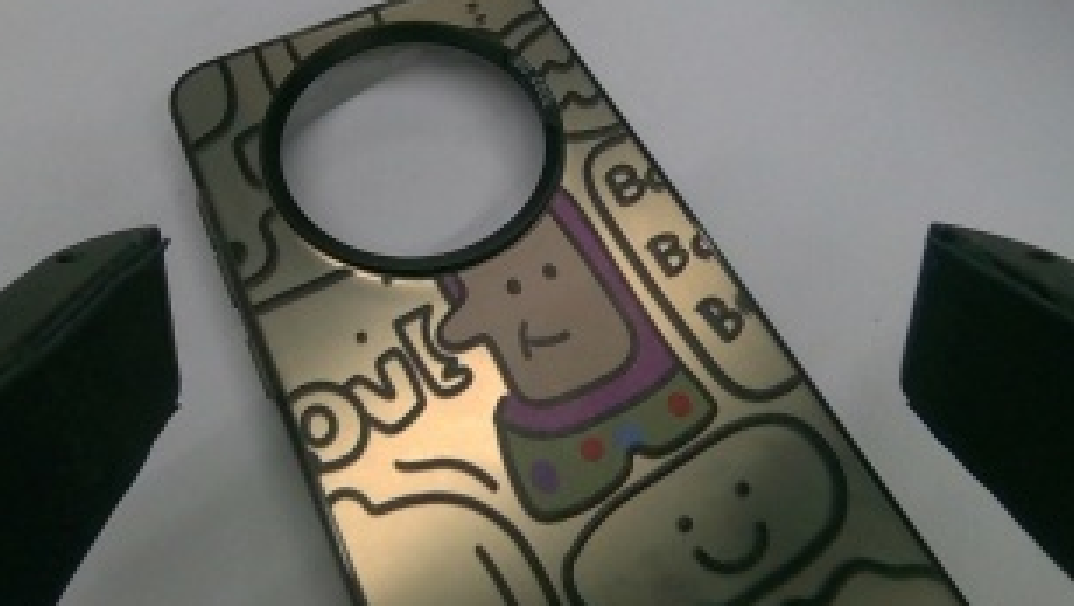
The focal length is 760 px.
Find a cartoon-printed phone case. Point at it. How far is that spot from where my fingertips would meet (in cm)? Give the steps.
Where the fingertips would meet: pixel (524, 257), depth ≈ 11.4 cm
Cartoon-printed phone case: pixel (585, 464), depth ≈ 11.4 cm
Ahead = object depth − fingertip depth = 11.4 − 11.4 = 0.0 cm
Right of the fingertips ≈ 0.9 cm
Down from the fingertips ≈ 3.1 cm
Straight-line distance = √(ahead² + right² + down²) = √(0.0² + 0.9² + 3.1²) = 3.2 cm
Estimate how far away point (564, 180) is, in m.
0.139
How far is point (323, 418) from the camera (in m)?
0.117
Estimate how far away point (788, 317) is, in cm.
13.8
